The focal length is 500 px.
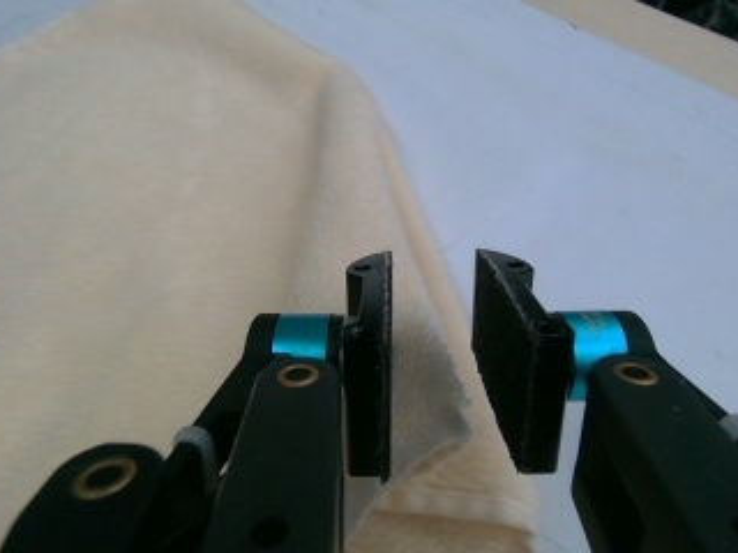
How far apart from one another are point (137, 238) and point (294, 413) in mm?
172

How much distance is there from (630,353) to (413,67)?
22.0 centimetres

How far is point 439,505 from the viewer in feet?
0.36

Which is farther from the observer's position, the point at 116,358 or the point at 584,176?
the point at 584,176

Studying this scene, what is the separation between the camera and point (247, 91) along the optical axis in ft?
0.85

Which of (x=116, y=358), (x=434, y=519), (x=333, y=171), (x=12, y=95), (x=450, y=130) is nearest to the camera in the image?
(x=434, y=519)

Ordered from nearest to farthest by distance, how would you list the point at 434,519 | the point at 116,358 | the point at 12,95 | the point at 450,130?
the point at 434,519, the point at 116,358, the point at 450,130, the point at 12,95

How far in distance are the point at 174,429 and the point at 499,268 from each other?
0.384 feet

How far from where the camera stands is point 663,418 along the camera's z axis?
0.06 m

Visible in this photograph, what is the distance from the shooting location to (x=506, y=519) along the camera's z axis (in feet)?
0.36

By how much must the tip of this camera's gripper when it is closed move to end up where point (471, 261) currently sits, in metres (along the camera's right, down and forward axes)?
(0.026, -0.012, 0.073)

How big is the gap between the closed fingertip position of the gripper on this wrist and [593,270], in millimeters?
96

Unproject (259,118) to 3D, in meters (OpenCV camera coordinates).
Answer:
(-0.053, -0.077, 0.245)

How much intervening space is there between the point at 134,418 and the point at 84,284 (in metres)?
0.06

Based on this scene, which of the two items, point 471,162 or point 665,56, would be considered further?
point 665,56

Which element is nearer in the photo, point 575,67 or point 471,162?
point 471,162

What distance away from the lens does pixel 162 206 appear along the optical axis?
8.51 inches

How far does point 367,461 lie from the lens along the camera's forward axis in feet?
0.26

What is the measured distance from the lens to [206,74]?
27.2 centimetres

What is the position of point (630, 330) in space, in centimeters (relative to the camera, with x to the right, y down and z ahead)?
(4.1, 0.8, 7.6)

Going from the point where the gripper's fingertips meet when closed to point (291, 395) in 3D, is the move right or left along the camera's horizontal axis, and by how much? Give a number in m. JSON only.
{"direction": "left", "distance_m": 0.022}

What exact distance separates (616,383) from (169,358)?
0.15m

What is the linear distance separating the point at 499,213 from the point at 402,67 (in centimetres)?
10.9

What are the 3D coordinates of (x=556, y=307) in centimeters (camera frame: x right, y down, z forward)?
(6.5, 1.1, 17.1)

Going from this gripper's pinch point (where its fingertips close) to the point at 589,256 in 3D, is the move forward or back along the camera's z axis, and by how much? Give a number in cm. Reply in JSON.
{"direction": "forward", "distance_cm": 6.9}

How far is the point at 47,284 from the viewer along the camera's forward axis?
0.646 ft

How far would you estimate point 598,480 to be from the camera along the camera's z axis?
0.07 metres
